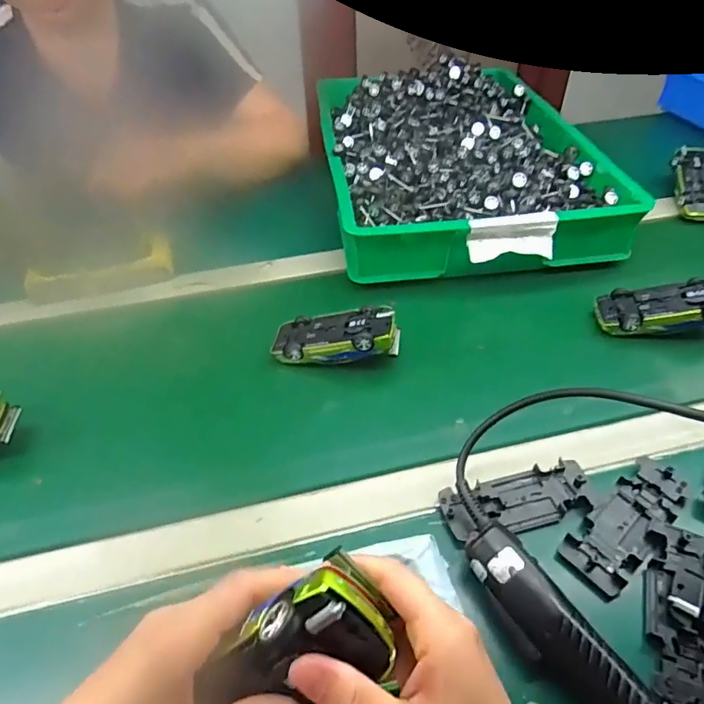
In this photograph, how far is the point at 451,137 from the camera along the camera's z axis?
779 millimetres

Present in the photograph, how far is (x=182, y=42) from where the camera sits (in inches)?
30.47

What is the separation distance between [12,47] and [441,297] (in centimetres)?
72.4

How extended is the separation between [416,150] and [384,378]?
1.115 ft

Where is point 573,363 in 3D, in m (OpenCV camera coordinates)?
(0.240, 0.013, 0.563)

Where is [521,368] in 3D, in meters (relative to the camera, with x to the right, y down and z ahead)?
(0.185, 0.018, 0.566)

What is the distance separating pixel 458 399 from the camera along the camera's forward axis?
0.535 metres

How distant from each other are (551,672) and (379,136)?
0.702 metres

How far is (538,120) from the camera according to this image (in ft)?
2.760

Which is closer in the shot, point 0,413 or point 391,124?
point 0,413

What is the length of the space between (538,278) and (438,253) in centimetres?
13.7

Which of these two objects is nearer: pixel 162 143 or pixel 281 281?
pixel 281 281

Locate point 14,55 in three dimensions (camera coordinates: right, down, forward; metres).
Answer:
(-0.495, -0.435, 0.762)

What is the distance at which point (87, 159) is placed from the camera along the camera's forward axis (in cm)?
84.2

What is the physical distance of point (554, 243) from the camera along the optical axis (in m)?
0.602

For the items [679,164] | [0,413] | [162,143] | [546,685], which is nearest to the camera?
[546,685]

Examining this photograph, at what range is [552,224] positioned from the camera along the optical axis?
59.0 centimetres

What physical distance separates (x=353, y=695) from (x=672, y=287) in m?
0.544

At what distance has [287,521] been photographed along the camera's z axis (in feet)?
1.377

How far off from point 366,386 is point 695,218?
1.776 feet

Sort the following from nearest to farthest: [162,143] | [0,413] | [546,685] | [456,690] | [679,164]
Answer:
[456,690] → [546,685] → [0,413] → [679,164] → [162,143]

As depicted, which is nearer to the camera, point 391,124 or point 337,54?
point 391,124

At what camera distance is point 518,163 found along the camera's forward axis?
29.88 inches
